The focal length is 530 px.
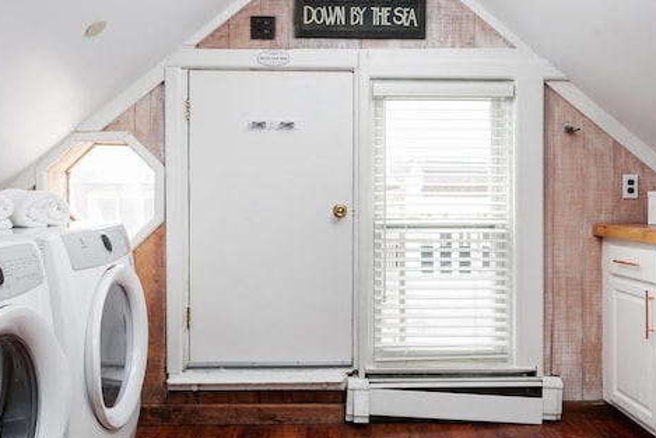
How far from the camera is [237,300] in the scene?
2407 millimetres

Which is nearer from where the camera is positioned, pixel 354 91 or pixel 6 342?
pixel 6 342

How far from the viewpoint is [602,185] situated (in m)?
2.41

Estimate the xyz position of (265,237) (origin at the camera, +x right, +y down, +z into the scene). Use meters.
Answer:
(-0.28, 0.08, 2.40)

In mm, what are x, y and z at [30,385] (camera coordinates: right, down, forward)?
(-742, 415, 1334)

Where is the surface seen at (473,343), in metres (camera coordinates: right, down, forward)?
(0.67, 0.57, 2.41)

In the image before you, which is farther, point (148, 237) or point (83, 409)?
point (148, 237)

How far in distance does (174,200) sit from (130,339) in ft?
2.26

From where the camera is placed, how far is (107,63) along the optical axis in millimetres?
2065

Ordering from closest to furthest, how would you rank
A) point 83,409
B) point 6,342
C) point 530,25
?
point 6,342 < point 83,409 < point 530,25

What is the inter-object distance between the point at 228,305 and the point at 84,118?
1.05 m

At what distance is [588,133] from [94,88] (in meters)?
2.16

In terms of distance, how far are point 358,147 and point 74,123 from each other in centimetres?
125

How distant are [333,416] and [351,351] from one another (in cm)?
29

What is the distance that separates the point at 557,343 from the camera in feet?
7.92

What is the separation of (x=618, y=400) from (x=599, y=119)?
4.10 ft

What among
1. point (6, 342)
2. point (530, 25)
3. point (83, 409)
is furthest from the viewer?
point (530, 25)

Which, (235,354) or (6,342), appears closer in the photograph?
(6,342)

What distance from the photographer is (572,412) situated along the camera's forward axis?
2398mm

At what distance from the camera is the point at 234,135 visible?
239cm

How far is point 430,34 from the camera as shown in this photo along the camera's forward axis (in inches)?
95.0

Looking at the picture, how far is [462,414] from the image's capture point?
7.63 ft

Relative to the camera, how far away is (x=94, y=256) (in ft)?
5.45
